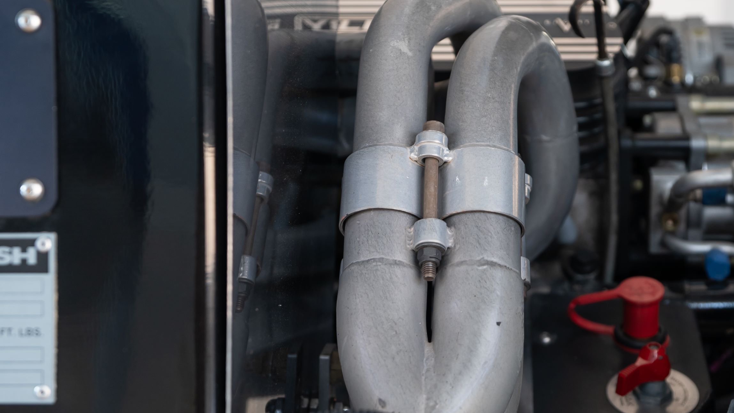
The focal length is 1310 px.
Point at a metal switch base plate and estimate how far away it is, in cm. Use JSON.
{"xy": [657, 409], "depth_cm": 102.0}
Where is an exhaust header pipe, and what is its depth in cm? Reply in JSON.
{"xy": [414, 371], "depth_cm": 82.6}
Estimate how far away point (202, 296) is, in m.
0.735
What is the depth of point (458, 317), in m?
0.843
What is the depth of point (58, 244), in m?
0.740
